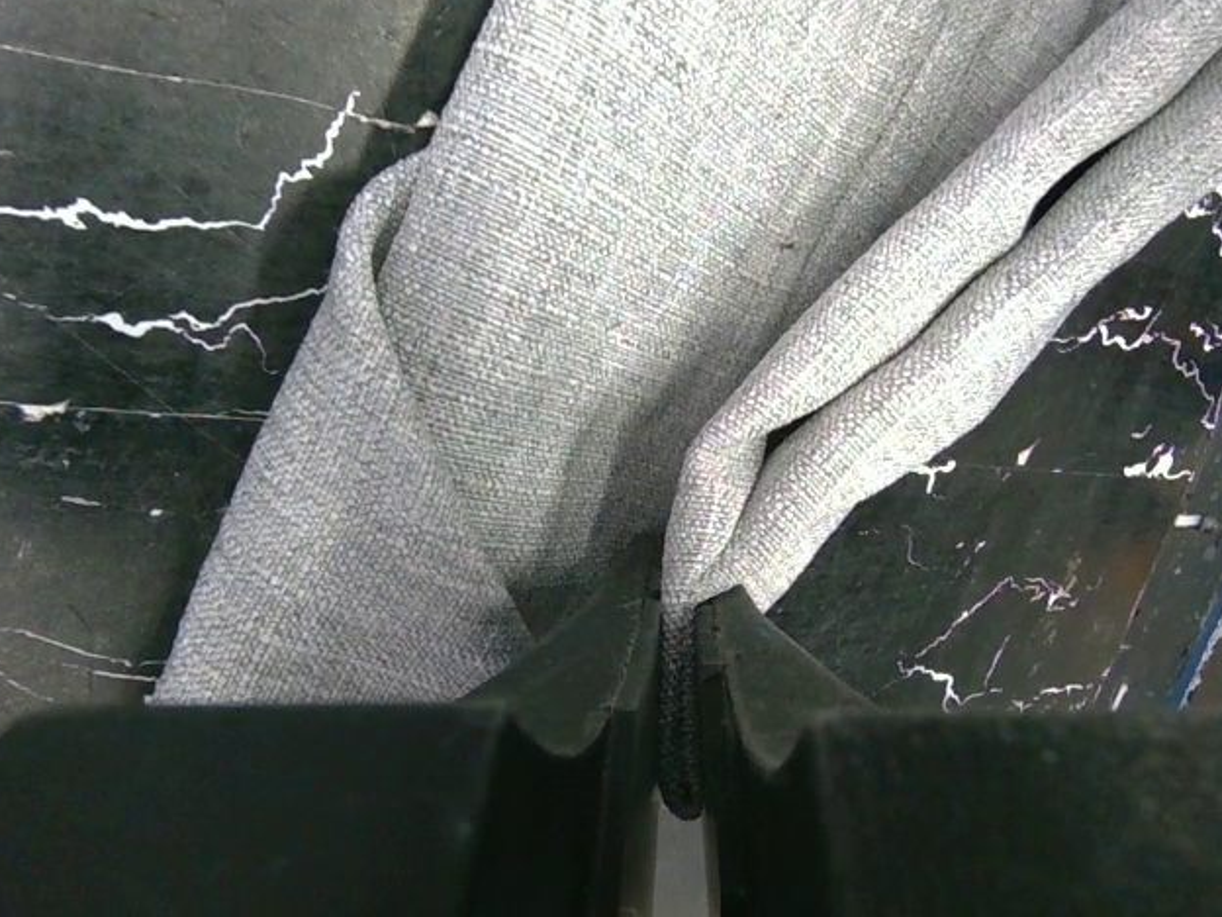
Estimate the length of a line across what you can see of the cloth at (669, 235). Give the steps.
Real span ≈ 8.3 cm
Opposite edges: (468, 59), (924, 460)
Span in the image = √((924 − 468)² + (460 − 59)²) = 607 px
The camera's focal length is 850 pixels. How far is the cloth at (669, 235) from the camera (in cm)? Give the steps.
Distance from the camera = focal length × real span ÷ span in the image = 850 × 8.3 ÷ 607 = 11.6 cm
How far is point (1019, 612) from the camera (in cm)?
24.5
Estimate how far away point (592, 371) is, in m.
0.125
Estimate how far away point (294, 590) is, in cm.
10.8
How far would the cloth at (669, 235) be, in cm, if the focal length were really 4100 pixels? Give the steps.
Distance from the camera = focal length × real span ÷ span in the image = 4100 × 8.3 ÷ 607 = 56.1 cm
